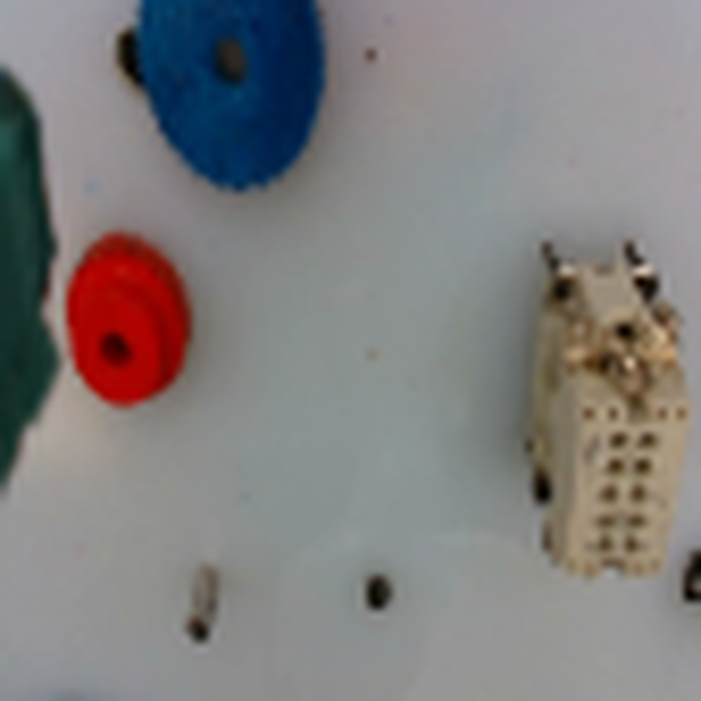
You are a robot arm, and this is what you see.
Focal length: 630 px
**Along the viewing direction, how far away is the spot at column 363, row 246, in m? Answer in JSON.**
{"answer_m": 0.269}

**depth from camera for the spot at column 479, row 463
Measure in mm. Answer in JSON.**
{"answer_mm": 307}

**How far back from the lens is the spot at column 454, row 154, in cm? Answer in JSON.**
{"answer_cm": 25.4}

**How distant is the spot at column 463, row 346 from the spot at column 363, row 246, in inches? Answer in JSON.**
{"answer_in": 2.5}

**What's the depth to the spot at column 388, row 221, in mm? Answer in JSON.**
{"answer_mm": 265}

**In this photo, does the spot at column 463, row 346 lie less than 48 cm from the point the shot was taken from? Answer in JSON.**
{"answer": true}

